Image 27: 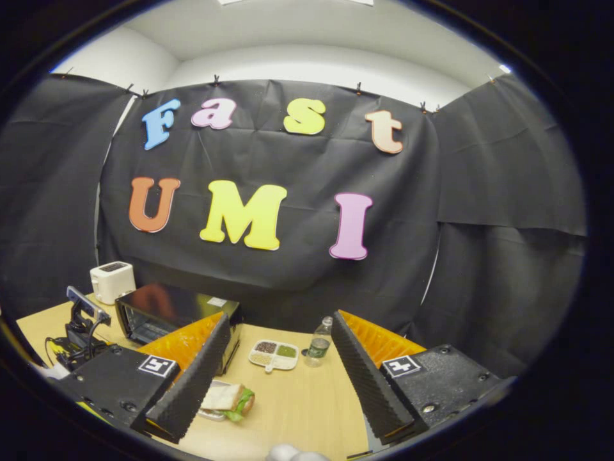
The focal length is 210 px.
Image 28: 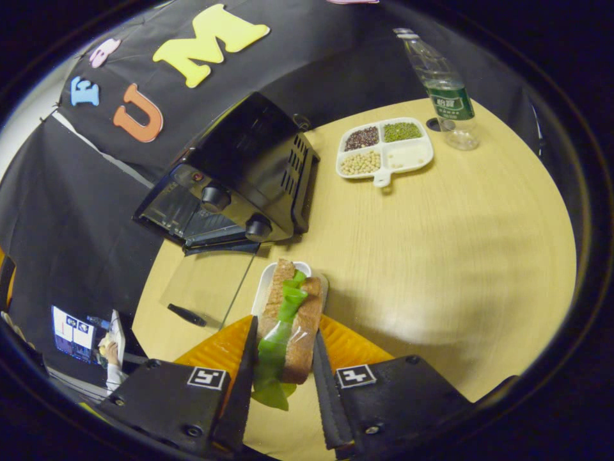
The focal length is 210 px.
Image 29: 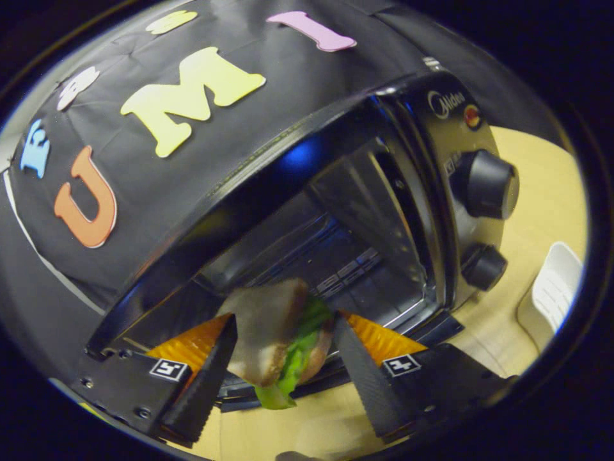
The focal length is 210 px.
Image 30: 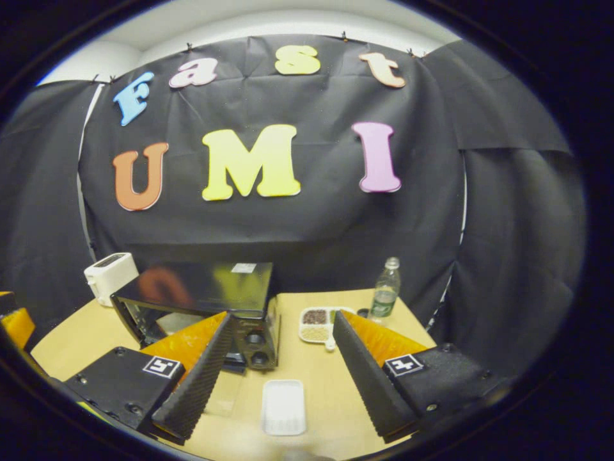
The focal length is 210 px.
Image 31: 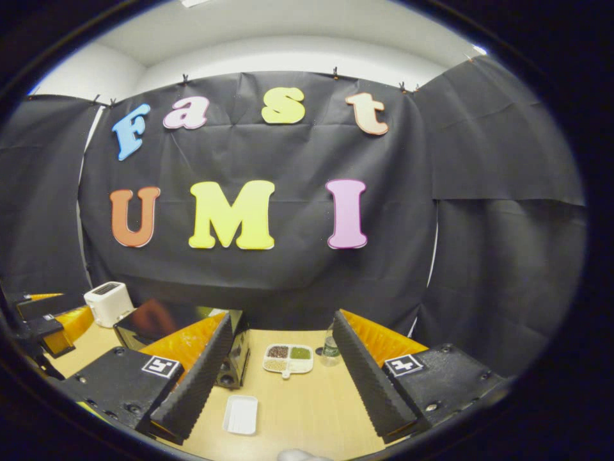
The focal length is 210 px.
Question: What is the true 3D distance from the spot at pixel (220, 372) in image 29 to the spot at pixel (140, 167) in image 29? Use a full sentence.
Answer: The estimated distance from the spot at pixel (140, 167) in image 29 to the spot at pixel (220, 372) in image 29 is 546 mm.

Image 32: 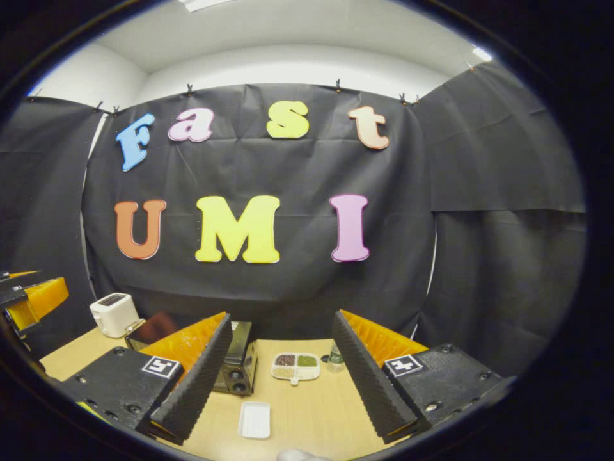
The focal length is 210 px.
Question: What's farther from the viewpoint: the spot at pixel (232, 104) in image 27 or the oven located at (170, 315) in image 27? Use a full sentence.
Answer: Of the spot at pixel (232, 104) in image 27 and the oven located at (170, 315) in image 27, the camera is farther from the spot at pixel (232, 104) in image 27.

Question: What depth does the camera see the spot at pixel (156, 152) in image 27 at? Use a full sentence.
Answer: The distance from the camera to the spot at pixel (156, 152) in image 27 comes out to 768 mm.

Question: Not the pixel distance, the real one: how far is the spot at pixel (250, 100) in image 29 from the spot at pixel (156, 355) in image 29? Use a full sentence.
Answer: Between the spot at pixel (250, 100) in image 29 and the spot at pixel (156, 355) in image 29, the distance is 542 mm.

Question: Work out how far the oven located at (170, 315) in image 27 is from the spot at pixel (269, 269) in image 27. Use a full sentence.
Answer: The 3D distance between the oven located at (170, 315) in image 27 and the spot at pixel (269, 269) in image 27 comes to 455 mm.

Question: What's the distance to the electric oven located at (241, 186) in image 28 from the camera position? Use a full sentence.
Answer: The z-distance from the camera to the electric oven located at (241, 186) in image 28 is 206 mm.

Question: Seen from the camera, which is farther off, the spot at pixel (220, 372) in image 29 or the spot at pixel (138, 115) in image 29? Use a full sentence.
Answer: Of the two, the spot at pixel (220, 372) in image 29 and the spot at pixel (138, 115) in image 29, the farther is the spot at pixel (138, 115) in image 29.

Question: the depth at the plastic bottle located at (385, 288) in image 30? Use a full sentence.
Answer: From where the picture was taken, the plastic bottle located at (385, 288) in image 30 is about 435 mm away.

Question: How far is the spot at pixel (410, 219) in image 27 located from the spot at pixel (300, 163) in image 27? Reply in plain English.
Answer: Straight-line distance, the spot at pixel (410, 219) in image 27 to the spot at pixel (300, 163) in image 27: 542 mm.

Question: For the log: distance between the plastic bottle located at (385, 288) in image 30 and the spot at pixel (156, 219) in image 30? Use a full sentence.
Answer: The plastic bottle located at (385, 288) in image 30 and the spot at pixel (156, 219) in image 30 are 830 mm apart.

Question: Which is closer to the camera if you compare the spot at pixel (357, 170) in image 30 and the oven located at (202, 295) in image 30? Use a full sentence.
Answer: Looking at the spot at pixel (357, 170) in image 30 and the oven located at (202, 295) in image 30, the camera sits closer to the oven located at (202, 295) in image 30.

